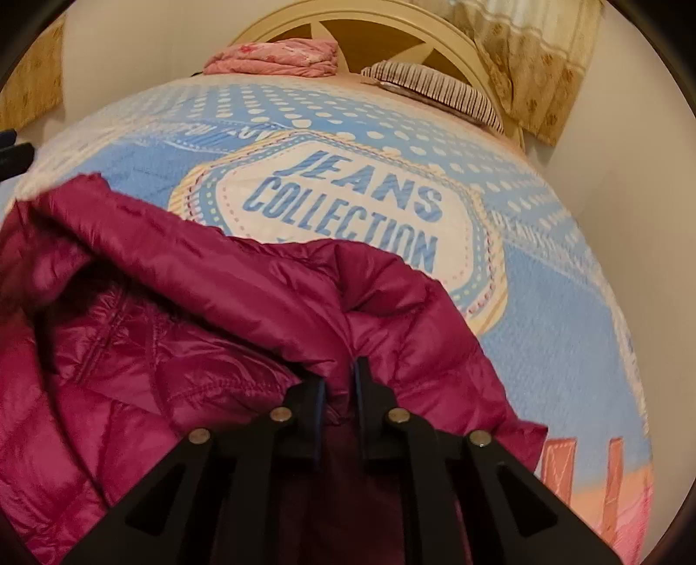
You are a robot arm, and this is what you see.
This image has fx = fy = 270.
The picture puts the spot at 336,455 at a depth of 9.0 cm.
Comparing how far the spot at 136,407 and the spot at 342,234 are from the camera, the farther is the spot at 342,234.
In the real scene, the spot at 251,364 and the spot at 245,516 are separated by 7.6 cm, point to point.
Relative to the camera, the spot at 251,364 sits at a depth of 10.9 cm.
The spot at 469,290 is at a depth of 19.9 cm.
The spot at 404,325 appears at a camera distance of 13.7 cm.
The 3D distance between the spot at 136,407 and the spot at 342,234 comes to 18.4 cm.
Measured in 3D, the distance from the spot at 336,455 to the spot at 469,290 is 16.6 cm.
